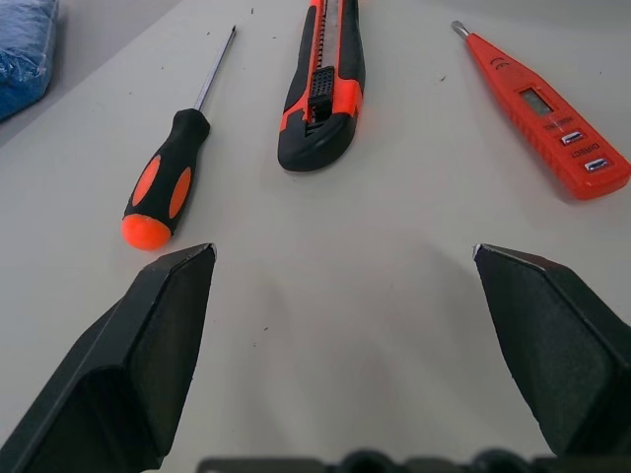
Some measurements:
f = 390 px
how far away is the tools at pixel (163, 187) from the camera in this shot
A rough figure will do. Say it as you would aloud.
seventeen centimetres
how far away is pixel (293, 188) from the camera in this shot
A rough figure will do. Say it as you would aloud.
sixteen centimetres
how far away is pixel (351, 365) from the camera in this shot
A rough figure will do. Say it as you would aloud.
twelve centimetres
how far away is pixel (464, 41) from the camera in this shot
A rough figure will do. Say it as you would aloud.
seventeen centimetres
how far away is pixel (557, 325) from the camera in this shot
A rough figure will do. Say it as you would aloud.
seven centimetres
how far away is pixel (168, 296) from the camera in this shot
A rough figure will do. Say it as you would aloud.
seven centimetres
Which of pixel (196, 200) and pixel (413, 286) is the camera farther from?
pixel (196, 200)
